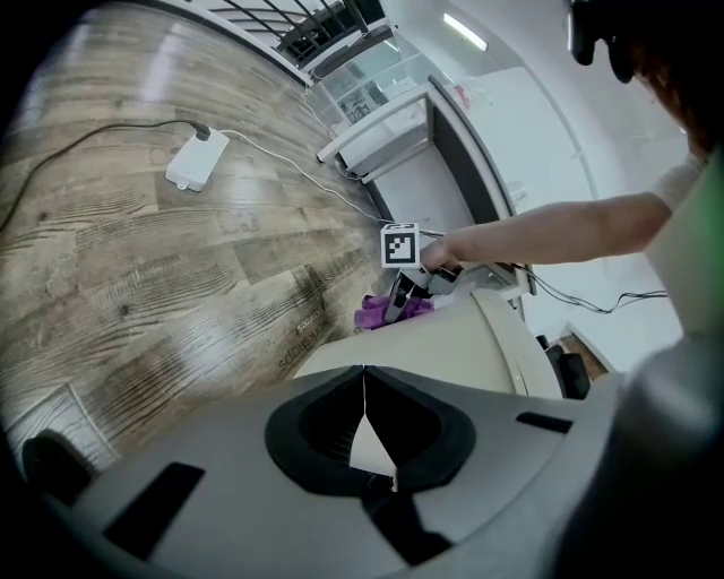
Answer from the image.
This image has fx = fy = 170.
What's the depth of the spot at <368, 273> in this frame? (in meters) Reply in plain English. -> In camera coordinates, the spot at <368, 273> has a depth of 0.834 meters.
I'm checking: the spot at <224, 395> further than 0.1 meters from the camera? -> Yes
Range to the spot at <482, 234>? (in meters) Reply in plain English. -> From the viewpoint of this photo, the spot at <482, 234> is 0.249 meters away.
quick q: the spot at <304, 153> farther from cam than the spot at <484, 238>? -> Yes
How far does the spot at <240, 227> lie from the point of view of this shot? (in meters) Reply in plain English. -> The spot at <240, 227> appears at a camera distance of 0.332 meters.
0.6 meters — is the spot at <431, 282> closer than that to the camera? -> Yes
